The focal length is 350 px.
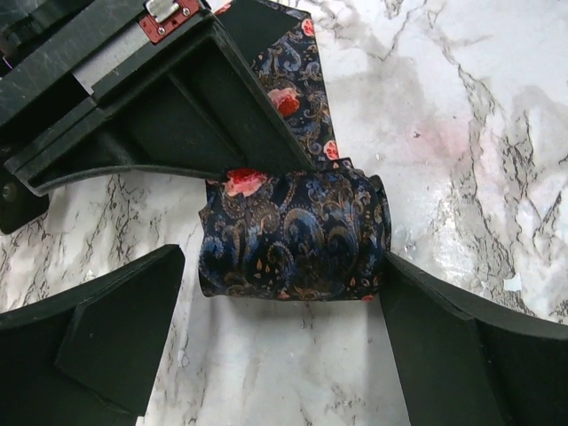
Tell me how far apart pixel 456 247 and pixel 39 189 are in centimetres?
17.6

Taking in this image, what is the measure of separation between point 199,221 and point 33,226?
10.3 cm

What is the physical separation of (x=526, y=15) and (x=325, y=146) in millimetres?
134

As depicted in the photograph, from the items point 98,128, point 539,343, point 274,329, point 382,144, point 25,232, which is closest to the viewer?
point 539,343

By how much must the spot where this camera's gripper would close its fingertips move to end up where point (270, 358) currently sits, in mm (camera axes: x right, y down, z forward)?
(-1, 43, 2)

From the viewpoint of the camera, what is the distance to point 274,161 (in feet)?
0.497

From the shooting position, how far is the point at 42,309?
7.9 cm

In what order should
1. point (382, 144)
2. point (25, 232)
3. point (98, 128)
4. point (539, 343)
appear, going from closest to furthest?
point (539, 343), point (98, 128), point (382, 144), point (25, 232)

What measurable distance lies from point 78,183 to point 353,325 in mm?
174

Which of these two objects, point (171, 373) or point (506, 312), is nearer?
point (506, 312)

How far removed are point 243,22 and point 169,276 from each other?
0.163 m

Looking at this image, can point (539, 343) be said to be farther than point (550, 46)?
No

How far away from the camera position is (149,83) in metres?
0.124

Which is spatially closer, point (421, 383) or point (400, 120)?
point (421, 383)

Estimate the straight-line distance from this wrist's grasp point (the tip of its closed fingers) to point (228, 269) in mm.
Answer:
29

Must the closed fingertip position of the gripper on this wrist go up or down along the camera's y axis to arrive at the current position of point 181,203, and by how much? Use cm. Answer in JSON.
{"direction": "up", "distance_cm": 2.6}

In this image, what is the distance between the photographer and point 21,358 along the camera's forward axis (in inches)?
2.48

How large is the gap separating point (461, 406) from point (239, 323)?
0.103 meters

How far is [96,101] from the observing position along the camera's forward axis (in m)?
0.120

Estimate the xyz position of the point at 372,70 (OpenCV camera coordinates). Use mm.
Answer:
(48, -82, 193)

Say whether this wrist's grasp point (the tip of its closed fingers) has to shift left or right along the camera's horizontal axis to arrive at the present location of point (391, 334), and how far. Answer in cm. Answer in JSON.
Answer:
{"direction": "right", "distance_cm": 4.4}

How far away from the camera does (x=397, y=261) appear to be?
123 millimetres

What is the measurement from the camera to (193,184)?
0.620ft

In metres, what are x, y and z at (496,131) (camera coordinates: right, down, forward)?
(0.102, -0.042, 0.168)

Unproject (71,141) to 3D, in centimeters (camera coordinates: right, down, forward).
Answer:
(-8.1, -2.9, 13.0)

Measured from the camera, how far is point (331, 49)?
0.667 feet

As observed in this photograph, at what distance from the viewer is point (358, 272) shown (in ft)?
0.403
